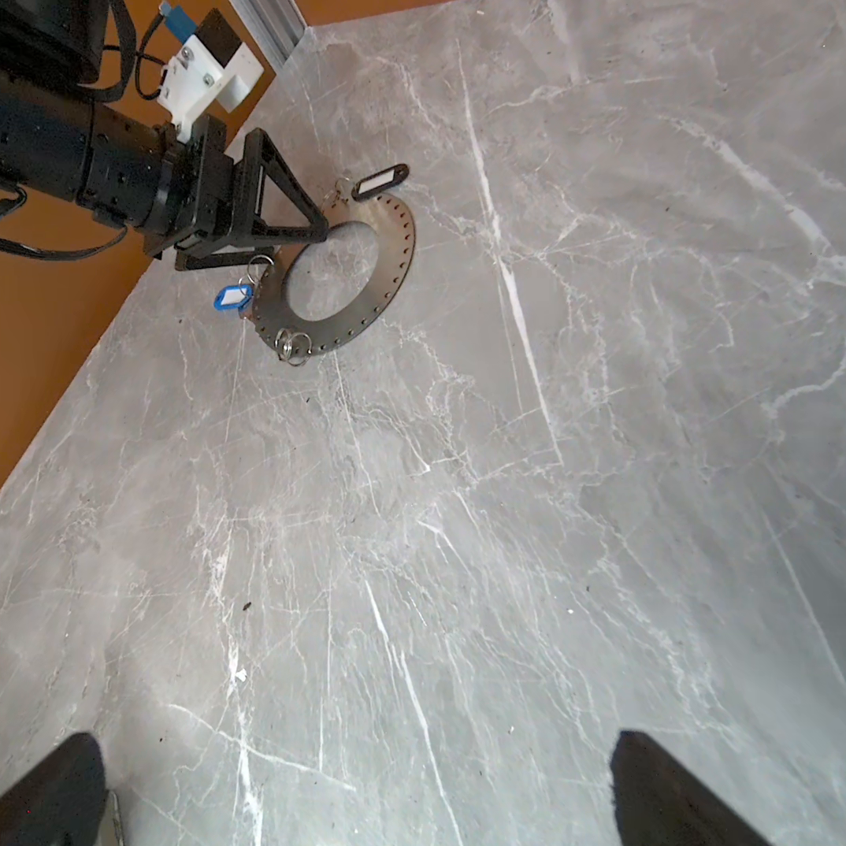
Query: To group a napkin with the blue key tag at pixel column 228, row 299, which side of the photo, right or left, should it be placed on?
Result: Left
Query: Would it be false to say the blue key tag at pixel column 228, row 299 is to the right of the black key tag at pixel column 382, row 181 from the camera's view?
Result: Yes
